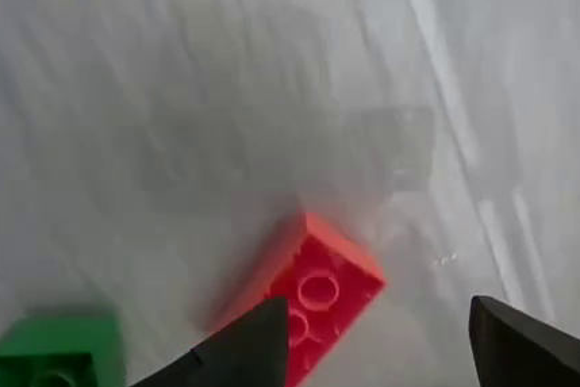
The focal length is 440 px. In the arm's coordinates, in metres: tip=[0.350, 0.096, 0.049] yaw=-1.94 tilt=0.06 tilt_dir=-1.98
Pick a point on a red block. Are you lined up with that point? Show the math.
Red block: pixel (308, 298)
Going straight down, the gripper lands at: (367, 267)
Gap right in the picture ≈ -0.019 m
Gap up in the picture ≈ -0.009 m
Picture right, in the arm's axes = (cos(yaw), sin(yaw)) = (cos(-1.94), sin(-1.94)) = (-0.361, -0.933)
Picture up, in the arm's axes = (-sin(yaw), cos(yaw)) = (0.933, -0.361)
Move = gap right · picture right + gap up · picture up = -0.019 · (-0.361, -0.933) + (-0.009) · (0.933, -0.361) = (-0.002, 0.021) m
Goal = tip + move = (0.350, 0.096) + (-0.002, 0.021) = (0.348, 0.117) m
Length of the move = √((-0.002)² + 0.021²) = 0.021 m
Lined up (within 0.02 m)? 0.021 ≥ 0.02, so no
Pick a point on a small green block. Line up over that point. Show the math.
Small green block: pixel (53, 359)
Going straight down, the gripper lands at: (367, 267)
Gap right in the picture ≈ -0.101 m
Gap up in the picture ≈ -0.028 m
Picture right, in the arm's axes = (cos(yaw), sin(yaw)) = (cos(-1.94), sin(-1.94)) = (-0.361, -0.933)
Picture up, in the arm's axes = (-sin(yaw), cos(yaw)) = (0.933, -0.361)
Move = gap right · picture right + gap up · picture up = -0.101 · (-0.361, -0.933) + (-0.028) · (0.933, -0.361) = (0.010, 0.104) m
Goal = tip + move = (0.350, 0.096) + (0.010, 0.104) = (0.360, 0.200) m
Length of the move = √(0.010² + 0.104²) = 0.104 m
Lined up already (within 0.02 m)? 0.104 ≥ 0.02, so no
